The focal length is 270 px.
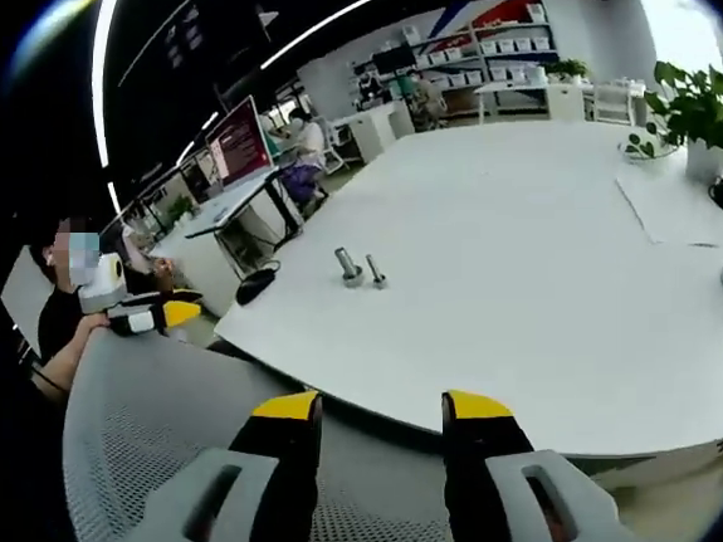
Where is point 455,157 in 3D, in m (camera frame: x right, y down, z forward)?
(0.280, -0.343, 0.712)

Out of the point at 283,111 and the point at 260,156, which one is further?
the point at 283,111

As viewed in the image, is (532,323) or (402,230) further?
(402,230)

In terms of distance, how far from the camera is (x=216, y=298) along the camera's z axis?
2022 millimetres

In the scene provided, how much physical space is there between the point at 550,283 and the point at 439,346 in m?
0.170

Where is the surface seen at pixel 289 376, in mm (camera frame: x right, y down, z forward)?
(-105, 153, 355)

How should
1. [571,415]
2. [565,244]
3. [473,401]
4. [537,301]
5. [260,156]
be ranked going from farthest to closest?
[260,156] → [565,244] → [537,301] → [571,415] → [473,401]

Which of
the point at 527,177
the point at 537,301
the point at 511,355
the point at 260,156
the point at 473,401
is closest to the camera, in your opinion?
the point at 473,401

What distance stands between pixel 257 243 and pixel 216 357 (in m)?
2.255

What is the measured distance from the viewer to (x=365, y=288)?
43.0 cm

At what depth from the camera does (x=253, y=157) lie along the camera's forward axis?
71.6 cm

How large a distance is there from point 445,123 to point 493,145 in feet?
12.423

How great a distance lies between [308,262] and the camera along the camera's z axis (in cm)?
57.5

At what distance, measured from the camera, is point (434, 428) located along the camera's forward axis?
0.221 m

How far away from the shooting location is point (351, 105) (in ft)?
13.429

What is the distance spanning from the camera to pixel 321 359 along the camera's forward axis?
1.159ft

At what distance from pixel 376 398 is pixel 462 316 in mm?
144

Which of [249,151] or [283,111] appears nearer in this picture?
[249,151]

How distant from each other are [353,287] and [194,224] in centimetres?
72.6

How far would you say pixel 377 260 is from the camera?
0.473m

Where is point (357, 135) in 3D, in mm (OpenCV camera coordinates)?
(-62, -1833, 3254)

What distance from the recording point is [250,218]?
7.377ft

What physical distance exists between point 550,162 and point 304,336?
2.235 feet
